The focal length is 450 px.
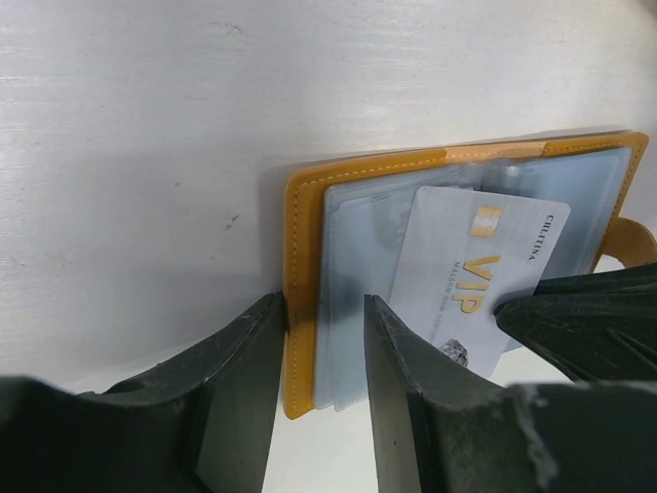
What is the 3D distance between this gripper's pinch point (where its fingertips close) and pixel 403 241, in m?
0.034

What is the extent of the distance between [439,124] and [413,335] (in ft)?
0.244

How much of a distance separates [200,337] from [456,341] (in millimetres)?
99

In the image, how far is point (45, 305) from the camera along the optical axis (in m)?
0.119

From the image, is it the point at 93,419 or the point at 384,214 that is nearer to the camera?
the point at 93,419

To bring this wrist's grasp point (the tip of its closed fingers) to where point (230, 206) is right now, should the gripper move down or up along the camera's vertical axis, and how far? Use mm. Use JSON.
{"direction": "up", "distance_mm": 29}

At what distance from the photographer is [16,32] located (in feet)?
0.295

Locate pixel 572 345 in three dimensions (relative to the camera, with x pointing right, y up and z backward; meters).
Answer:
(0.085, -0.035, -0.153)

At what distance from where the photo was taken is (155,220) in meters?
0.120

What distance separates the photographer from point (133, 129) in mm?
107

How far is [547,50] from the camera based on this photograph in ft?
0.480

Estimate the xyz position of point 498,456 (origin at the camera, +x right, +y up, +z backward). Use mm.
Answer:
(13, -16, -32)

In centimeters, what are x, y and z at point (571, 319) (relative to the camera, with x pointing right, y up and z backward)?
(8.3, -2.5, -14.9)

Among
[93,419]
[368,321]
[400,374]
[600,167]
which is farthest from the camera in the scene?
[600,167]

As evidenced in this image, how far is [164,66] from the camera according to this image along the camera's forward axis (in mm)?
104

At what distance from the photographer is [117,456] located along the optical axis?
4.6 cm

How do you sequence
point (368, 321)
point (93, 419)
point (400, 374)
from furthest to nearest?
point (368, 321), point (400, 374), point (93, 419)

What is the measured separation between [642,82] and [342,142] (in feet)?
0.432

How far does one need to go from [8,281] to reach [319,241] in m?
0.083

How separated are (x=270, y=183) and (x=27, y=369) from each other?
86 millimetres

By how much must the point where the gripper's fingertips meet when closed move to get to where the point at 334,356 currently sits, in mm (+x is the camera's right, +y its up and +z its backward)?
(4, -22, -13)

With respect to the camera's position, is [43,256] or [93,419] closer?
[93,419]

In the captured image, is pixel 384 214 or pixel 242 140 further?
pixel 384 214

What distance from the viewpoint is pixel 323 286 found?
145 mm

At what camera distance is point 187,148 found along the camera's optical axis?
0.115 m

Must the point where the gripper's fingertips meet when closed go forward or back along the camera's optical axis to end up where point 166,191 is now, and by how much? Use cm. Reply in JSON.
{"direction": "back", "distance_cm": 3.1}
